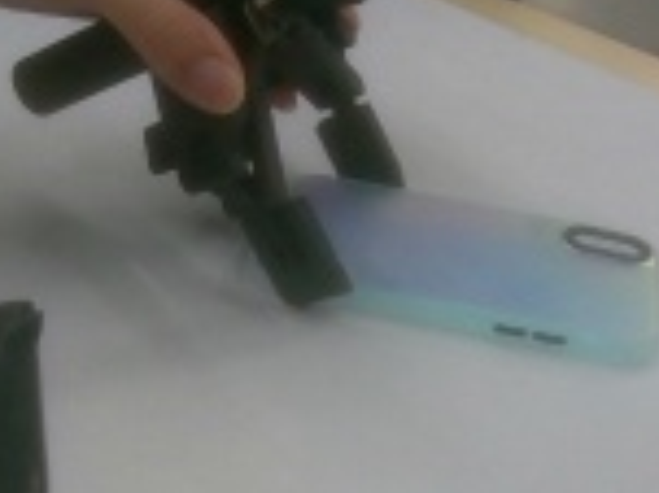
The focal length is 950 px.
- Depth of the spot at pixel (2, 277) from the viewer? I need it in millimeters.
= 340
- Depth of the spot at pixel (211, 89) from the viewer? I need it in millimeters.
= 283
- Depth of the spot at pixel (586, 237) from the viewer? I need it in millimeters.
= 369
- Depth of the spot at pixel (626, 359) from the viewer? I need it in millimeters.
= 323
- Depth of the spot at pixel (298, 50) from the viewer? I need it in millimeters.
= 353
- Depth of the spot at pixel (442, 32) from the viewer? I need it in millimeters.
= 583
